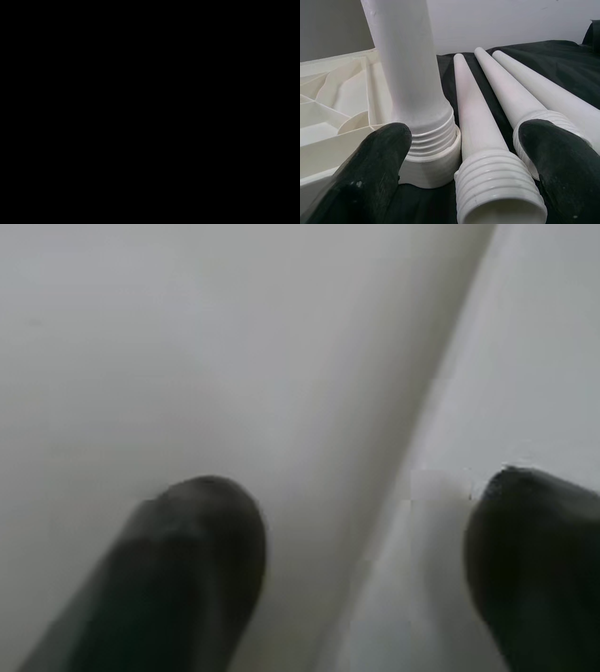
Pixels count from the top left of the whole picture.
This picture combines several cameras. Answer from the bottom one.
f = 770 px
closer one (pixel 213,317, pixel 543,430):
Pixel 543,430
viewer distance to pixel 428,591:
10.6 cm
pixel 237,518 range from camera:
8.9 cm
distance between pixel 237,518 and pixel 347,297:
8.3 cm
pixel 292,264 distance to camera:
16.9 cm
